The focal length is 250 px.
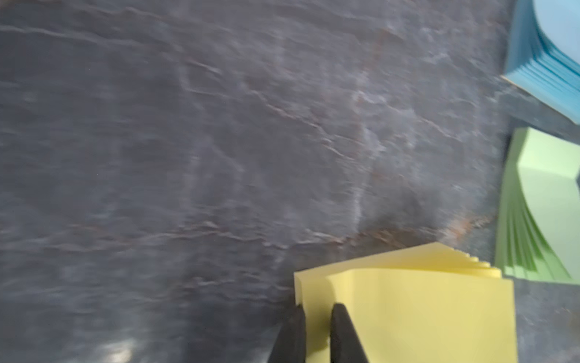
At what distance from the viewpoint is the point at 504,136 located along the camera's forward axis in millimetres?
132

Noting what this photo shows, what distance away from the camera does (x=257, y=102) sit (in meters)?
0.098

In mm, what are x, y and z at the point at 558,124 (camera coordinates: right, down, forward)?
(174, -34, 145)

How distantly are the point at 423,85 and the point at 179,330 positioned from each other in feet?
0.473

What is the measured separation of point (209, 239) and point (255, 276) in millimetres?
23

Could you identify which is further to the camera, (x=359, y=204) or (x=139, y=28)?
(x=359, y=204)

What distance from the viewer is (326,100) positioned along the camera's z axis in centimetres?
10.5

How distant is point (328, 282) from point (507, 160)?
12.3 centimetres

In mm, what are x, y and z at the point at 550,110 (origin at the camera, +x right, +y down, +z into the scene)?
(166, -42, 142)

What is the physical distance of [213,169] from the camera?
0.311 feet

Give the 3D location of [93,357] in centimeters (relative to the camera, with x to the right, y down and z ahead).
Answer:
(-6.3, 5.4, 8.6)

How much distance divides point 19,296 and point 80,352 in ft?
0.078

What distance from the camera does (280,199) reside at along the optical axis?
101 mm

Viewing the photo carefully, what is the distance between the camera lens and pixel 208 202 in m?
0.094

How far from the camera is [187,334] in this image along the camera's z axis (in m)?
0.093

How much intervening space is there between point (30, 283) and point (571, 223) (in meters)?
0.231

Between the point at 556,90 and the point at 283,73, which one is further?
the point at 556,90

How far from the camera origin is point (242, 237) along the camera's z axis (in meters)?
0.097

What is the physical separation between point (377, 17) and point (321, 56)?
0.035 metres

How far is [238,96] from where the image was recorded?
3.81 inches

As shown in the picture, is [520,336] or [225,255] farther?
[520,336]
